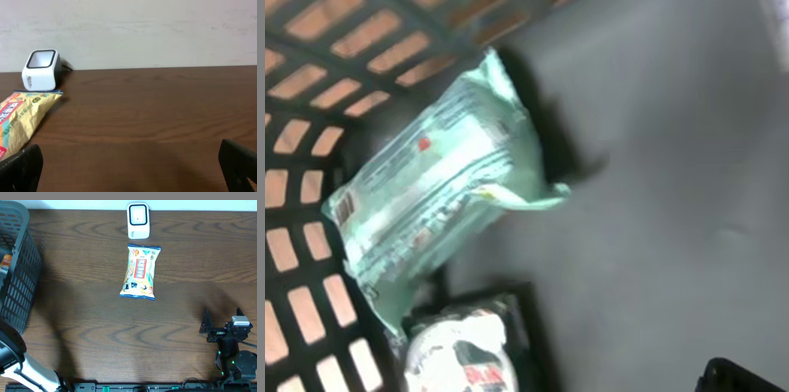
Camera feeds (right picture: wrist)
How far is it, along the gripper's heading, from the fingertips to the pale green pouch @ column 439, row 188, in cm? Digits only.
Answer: 11.5
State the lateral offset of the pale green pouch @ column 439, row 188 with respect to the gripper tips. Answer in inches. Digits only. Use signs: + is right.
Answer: -0.5
